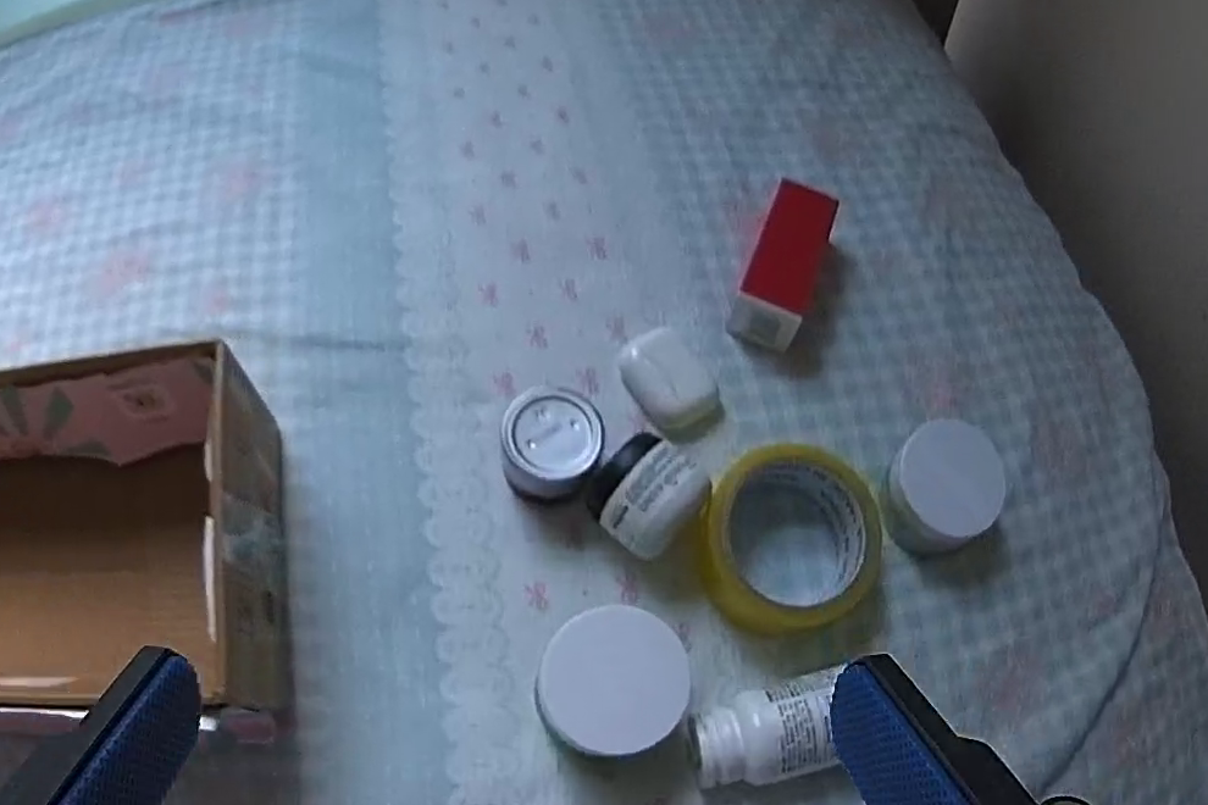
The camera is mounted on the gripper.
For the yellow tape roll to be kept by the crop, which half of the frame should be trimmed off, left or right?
left
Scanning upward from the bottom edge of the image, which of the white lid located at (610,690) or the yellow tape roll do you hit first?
the white lid
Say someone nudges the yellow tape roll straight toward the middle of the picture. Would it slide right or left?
left
